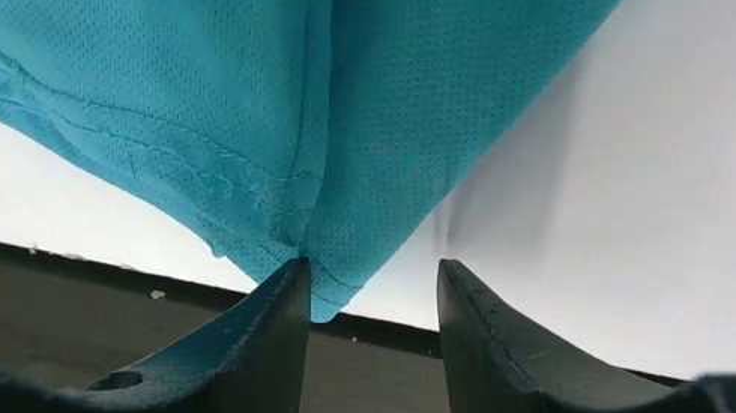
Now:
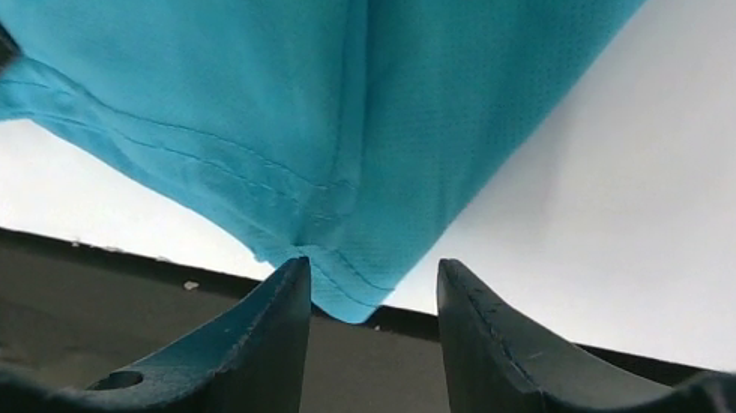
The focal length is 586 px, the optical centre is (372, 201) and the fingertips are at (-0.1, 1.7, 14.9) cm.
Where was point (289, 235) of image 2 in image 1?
[246, 229]
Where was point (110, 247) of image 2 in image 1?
[70, 254]
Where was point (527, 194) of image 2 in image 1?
[521, 201]
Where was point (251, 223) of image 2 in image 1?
[205, 215]
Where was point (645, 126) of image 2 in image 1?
[644, 133]
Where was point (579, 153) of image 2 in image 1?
[574, 159]
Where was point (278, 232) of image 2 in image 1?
[234, 226]
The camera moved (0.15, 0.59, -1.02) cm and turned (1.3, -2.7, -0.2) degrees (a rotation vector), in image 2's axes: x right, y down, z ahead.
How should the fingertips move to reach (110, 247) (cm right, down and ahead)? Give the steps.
In image 1: (70, 254)
Lens distortion: small
Corrected for the turn = (70, 254) rotated by (-1.3, 2.7, 0.2) degrees = (103, 265)
Parallax in y = 265 - 247 = 18 px
Pixels from centre = 265 - 201 = 64 px
Depth = (focal length * move down - pixels from centre * move ahead) / parallax = (586 * 0.59 - 64 * (-1.02)) / 18 = (345.74 - (-65.28)) / 18 = 411.02 / 18 = 22.8 cm
Right of the camera = (x - centre x) * depth / focal length = (110 - 372) * 22.8 / 586 = -10.2 cm
Down from the camera = (y - centre y) * depth / focal length = (247 - 201) * 22.8 / 586 = 1.8 cm
Offset = (right, down, depth) - fingertips = (-10.2, 1.8, 22.8) - (-0.1, 1.7, 14.9) = (-10.1, 0.1, 7.9) cm
Is that point where the fingertips would close? no
